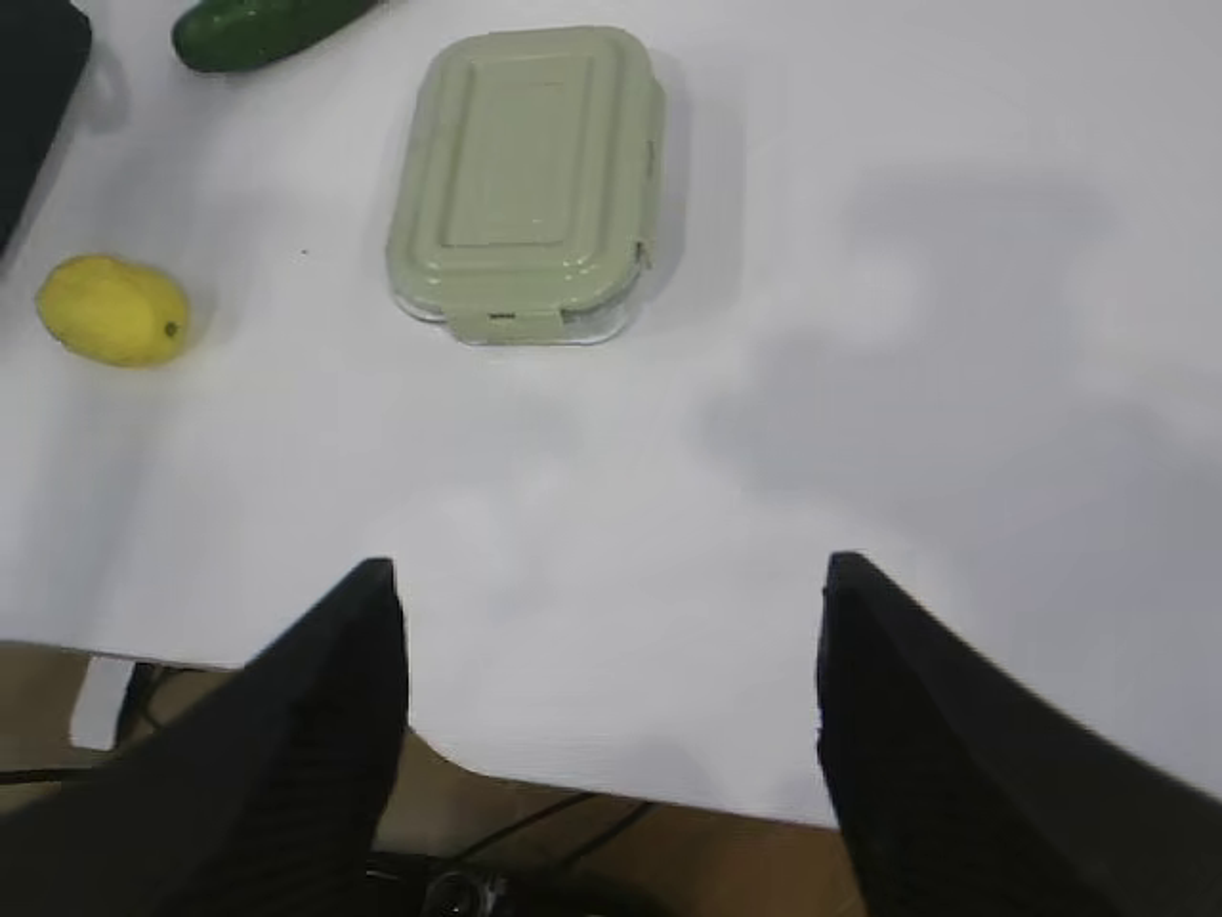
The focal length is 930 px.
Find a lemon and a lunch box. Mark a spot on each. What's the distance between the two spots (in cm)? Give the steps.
Lemon: at (113, 310), depth ≈ 40.2 cm
Lunch box: at (529, 182), depth ≈ 37.0 cm
Gap in the image plane ≈ 18.6 cm
Depth gap = 40.2 - 37.0 = 3.2 cm
Distance = √(gap in the image plane² + depth gap²) = √(18.6² + 3.2²) = 18.9 cm
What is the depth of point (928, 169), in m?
0.414
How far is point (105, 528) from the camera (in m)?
0.404
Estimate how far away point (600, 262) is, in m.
0.351
